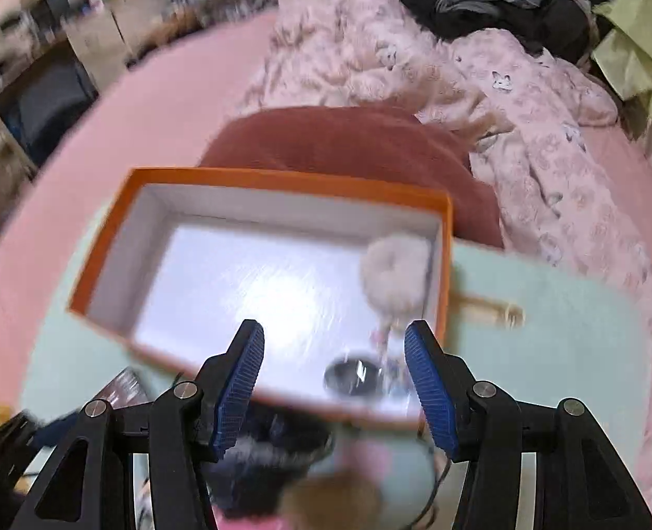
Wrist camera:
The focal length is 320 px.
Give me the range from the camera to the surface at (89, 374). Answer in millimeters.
About 205 mm from the camera.

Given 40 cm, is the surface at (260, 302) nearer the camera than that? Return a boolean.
True

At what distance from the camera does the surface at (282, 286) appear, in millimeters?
Roughly 231 mm.

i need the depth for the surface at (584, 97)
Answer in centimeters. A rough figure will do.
I'd say 47 cm.

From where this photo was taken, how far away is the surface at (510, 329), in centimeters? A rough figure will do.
Roughly 19 cm from the viewpoint.

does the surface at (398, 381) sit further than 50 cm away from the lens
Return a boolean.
False

